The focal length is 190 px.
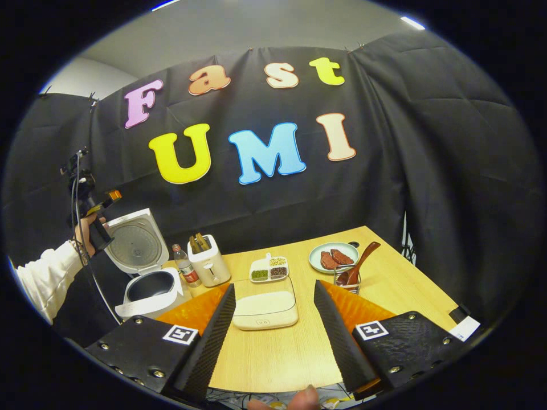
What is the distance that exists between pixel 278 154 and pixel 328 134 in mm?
302

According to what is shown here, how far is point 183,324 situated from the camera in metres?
0.072

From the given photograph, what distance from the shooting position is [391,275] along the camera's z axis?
488 mm

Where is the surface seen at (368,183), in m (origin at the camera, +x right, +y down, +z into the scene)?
(0.547, -0.146, 0.950)

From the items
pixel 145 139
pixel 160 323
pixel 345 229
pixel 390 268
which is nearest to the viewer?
pixel 160 323

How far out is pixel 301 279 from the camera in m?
0.608

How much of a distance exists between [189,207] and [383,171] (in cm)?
109.7

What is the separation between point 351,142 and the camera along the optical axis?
904mm

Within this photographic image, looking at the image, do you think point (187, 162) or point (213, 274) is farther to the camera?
point (187, 162)

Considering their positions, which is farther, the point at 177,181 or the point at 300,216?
the point at 300,216

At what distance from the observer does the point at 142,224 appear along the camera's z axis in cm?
47.3

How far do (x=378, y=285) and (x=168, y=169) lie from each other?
104.5 centimetres

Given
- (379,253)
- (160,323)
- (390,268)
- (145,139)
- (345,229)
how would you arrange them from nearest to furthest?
(160,323) < (390,268) < (379,253) < (145,139) < (345,229)

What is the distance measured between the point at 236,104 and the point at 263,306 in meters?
0.986

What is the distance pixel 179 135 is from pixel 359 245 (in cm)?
103.8

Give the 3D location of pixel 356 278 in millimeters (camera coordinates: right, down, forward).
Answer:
(236, 235, 441)

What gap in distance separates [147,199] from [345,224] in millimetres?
1120

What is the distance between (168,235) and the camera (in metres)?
0.876

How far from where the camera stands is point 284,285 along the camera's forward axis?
598 millimetres

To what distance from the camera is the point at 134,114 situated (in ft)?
2.223

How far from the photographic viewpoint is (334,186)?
3.117 feet

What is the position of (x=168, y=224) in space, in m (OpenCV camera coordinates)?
(-0.564, 0.114, 0.862)

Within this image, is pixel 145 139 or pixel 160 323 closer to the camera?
pixel 160 323
